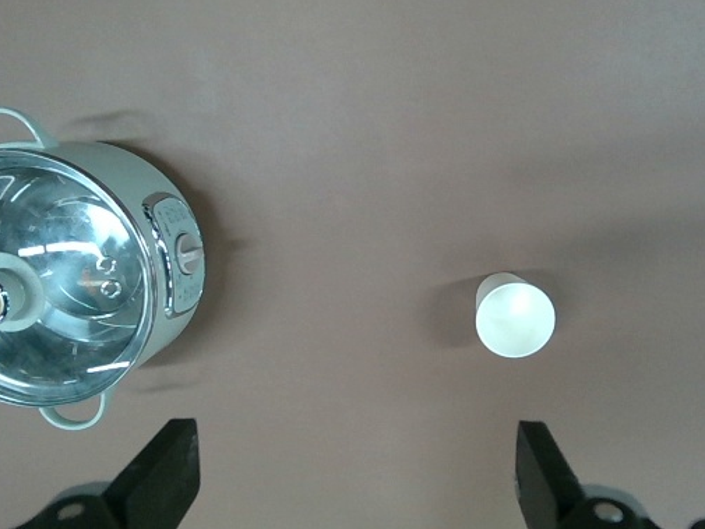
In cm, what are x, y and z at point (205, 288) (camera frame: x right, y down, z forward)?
(-16.8, 2.7, 63.7)

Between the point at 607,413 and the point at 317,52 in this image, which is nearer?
the point at 317,52

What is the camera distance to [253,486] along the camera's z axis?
692 millimetres

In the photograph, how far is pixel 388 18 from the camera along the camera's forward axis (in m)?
0.55

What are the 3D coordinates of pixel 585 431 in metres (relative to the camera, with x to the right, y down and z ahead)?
(0.277, 0.199, 0.629)

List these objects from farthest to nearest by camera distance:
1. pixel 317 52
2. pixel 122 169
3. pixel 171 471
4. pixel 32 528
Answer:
1. pixel 317 52
2. pixel 122 169
3. pixel 171 471
4. pixel 32 528

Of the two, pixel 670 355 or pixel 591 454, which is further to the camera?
pixel 591 454

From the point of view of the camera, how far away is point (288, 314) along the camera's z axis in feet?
2.08

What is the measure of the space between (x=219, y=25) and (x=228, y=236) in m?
0.23

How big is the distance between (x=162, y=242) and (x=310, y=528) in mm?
418

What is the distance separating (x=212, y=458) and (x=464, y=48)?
56.4 centimetres

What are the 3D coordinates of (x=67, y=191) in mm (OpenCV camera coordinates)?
(-265, -68, 520)

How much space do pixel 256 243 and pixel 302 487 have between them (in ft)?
1.02

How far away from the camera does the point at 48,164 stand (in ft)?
1.59

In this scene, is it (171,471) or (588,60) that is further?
(588,60)

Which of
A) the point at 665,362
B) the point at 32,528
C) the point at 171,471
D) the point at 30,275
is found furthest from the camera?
the point at 665,362

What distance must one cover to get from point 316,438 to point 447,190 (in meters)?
0.34

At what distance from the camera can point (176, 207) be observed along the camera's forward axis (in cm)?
55.4

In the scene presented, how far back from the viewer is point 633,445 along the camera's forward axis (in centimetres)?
62.7

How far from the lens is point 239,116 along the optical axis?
1.927 feet

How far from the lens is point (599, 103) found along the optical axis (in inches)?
21.41

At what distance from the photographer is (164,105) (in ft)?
1.95

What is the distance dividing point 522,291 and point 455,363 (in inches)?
6.16
